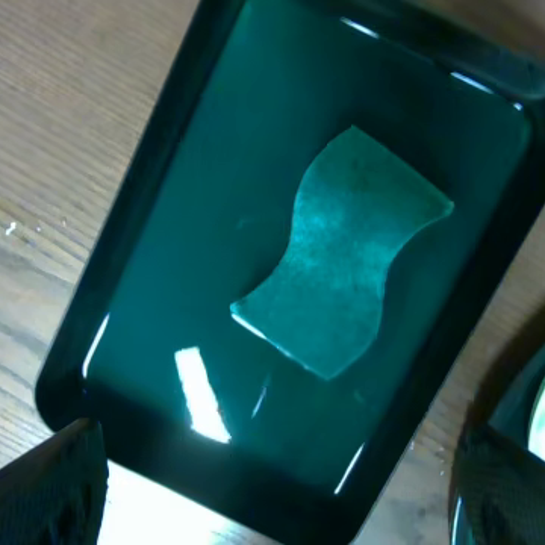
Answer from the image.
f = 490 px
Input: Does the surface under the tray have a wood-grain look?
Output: Yes, it does.
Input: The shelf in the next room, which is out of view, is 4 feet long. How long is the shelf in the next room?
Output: 4 feet
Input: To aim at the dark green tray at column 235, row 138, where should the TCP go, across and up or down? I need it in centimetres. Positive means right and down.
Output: (-2.5, -2.0)
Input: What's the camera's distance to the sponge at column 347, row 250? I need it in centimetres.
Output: 25.1
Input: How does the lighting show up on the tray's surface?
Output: Bright white reflections glare off its glossy surface.
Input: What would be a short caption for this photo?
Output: Wavy-edged piece on a shiny tray
